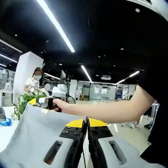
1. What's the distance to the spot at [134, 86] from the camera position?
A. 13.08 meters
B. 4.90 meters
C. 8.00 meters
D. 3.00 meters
B
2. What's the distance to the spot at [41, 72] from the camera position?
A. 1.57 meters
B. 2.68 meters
A
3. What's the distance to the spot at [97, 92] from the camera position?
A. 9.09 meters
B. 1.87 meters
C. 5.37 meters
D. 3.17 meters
C
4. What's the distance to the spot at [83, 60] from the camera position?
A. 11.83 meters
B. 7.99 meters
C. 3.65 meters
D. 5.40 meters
C
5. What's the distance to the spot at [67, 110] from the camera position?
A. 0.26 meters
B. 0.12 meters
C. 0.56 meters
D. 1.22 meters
A
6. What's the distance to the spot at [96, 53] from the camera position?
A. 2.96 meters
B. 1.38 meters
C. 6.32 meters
A
